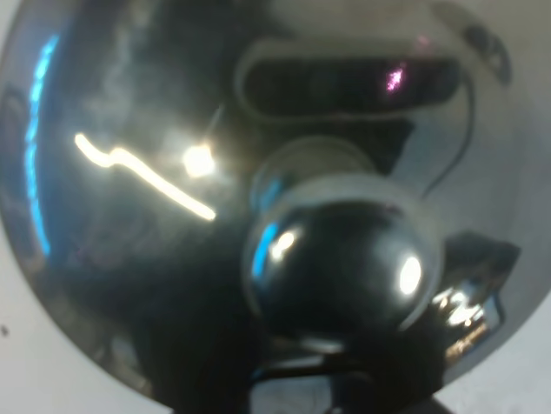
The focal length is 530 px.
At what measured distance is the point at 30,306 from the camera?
0.24 metres

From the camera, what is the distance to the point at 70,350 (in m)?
0.24

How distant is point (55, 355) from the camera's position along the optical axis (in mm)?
243

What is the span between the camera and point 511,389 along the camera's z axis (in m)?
0.28

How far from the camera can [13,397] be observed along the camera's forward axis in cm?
24.4

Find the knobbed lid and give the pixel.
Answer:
[340,259]

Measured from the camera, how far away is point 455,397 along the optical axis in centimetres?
27.7

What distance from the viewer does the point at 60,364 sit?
244mm
